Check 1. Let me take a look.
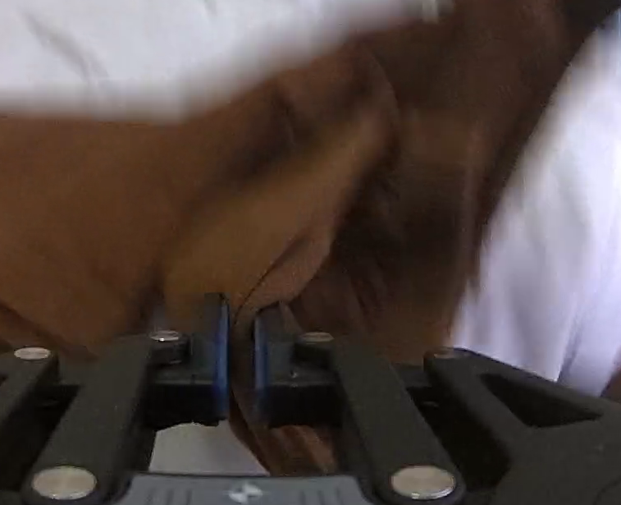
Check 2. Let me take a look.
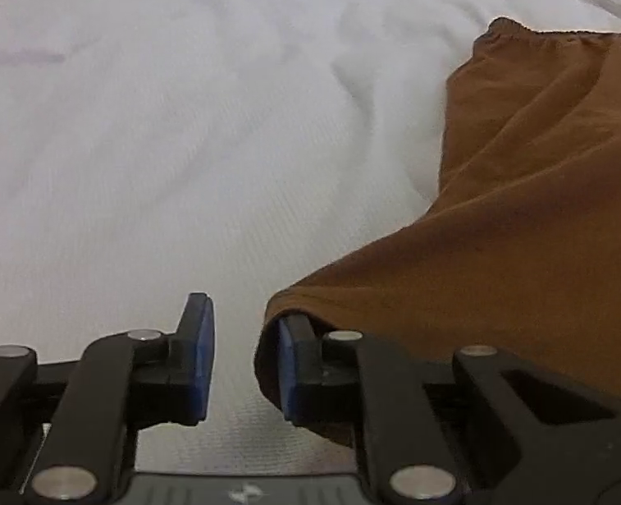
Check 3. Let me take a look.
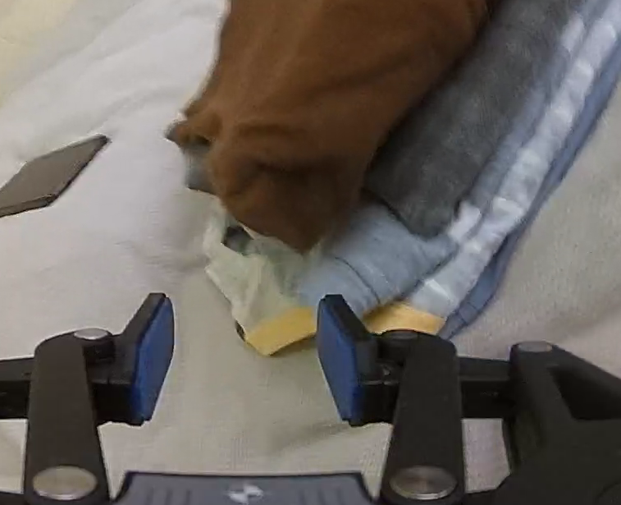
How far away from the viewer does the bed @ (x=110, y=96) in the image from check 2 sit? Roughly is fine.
Approx. 472 millimetres

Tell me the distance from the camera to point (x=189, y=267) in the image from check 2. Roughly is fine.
Approx. 299 millimetres

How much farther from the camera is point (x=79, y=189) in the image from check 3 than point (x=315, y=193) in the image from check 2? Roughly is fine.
89 millimetres

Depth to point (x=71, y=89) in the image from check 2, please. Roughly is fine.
Approx. 501 millimetres

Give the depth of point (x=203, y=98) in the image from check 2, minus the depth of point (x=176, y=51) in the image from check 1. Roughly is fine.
-154 millimetres

